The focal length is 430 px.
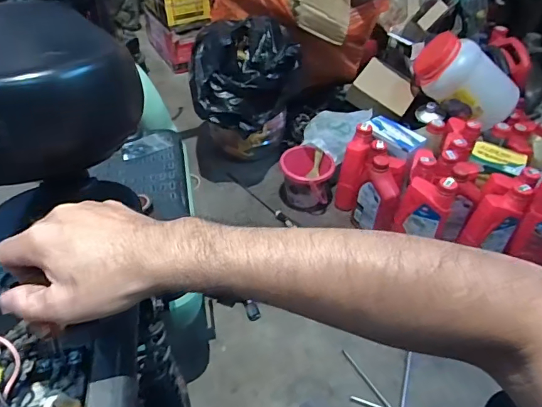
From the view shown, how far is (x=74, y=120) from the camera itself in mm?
376

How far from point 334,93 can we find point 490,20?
61.18 inches

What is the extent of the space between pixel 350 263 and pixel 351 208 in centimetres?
97.8

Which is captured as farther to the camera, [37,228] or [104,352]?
[104,352]

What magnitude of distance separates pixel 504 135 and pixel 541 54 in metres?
0.58

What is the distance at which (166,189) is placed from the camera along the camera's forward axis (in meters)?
0.89

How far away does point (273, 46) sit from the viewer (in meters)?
1.27

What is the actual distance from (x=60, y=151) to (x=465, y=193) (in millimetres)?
991

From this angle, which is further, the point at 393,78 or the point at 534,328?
the point at 393,78

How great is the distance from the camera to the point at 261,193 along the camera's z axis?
140.6cm

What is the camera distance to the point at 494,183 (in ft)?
3.62

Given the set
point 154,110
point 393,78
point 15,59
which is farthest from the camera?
point 393,78

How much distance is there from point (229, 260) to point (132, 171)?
735 millimetres

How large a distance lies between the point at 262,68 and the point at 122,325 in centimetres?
107.4

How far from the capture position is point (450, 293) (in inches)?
9.89

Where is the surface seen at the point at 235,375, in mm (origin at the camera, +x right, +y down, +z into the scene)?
(-73, 352, 885)

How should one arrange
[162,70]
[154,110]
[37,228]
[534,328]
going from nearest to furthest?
1. [534,328]
2. [37,228]
3. [154,110]
4. [162,70]

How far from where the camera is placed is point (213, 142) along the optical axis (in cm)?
150.6

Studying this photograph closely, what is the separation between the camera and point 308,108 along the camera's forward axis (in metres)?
1.47

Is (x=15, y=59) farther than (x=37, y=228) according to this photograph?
Yes

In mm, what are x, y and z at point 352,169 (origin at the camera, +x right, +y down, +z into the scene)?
(225, -93, 1197)

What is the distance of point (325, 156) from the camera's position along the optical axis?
1.28 meters

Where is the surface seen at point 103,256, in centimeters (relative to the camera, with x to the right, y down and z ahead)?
(-11.0, 3.5, 28.2)
